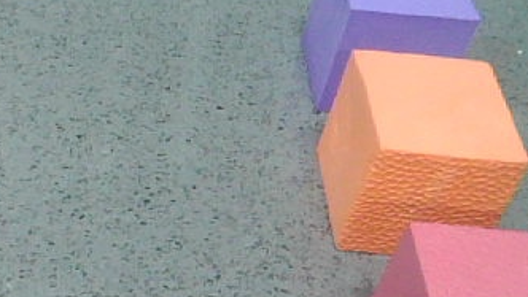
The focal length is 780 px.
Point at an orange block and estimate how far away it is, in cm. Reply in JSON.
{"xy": [419, 146], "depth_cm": 29.0}
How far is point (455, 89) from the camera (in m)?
0.317
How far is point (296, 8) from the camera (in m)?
0.456
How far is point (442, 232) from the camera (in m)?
0.262
